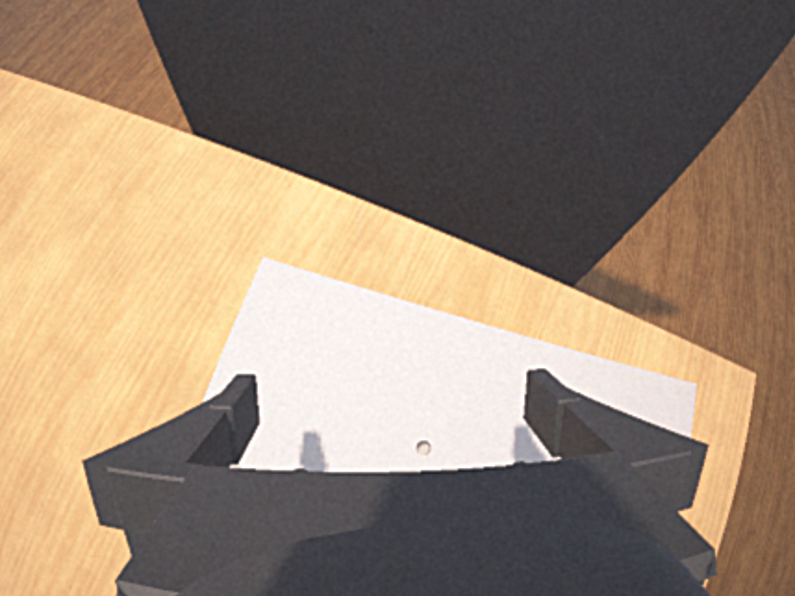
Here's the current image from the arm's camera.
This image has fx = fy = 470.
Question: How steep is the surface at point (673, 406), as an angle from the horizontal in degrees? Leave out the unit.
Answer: 0

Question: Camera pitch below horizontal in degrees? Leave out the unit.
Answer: 70

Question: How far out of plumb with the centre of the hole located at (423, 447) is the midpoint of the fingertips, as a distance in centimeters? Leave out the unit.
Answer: 2

